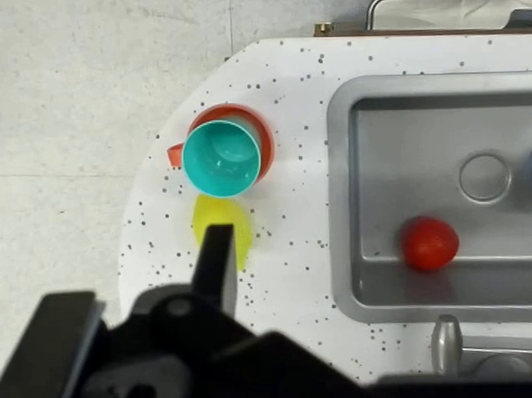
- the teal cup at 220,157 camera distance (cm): 42.4
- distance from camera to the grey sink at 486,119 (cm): 47.1
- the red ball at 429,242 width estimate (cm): 4.6
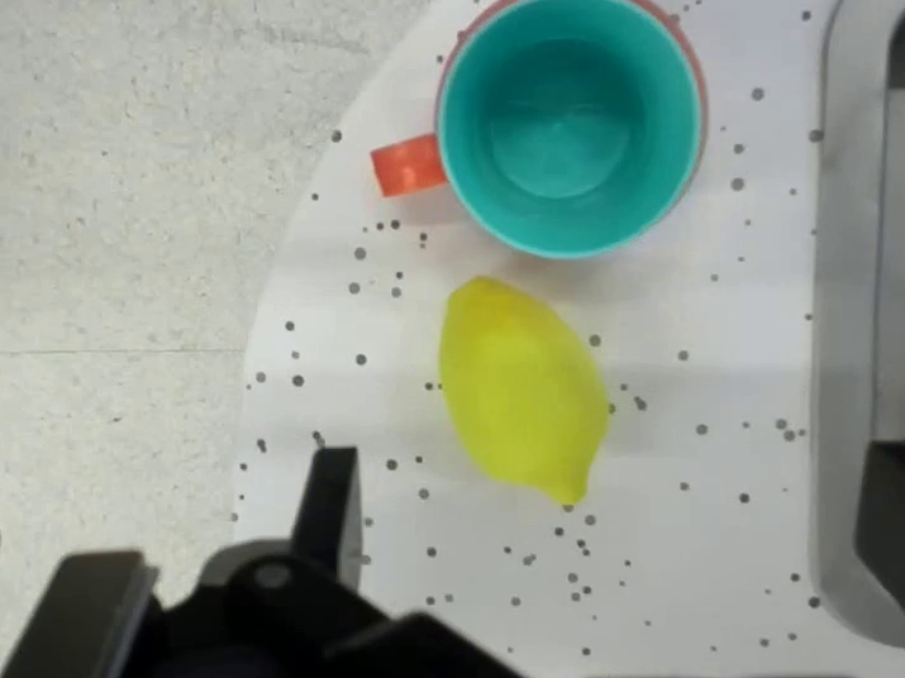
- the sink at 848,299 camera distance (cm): 23.9
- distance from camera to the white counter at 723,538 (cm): 25.8
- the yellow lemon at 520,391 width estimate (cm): 4.5
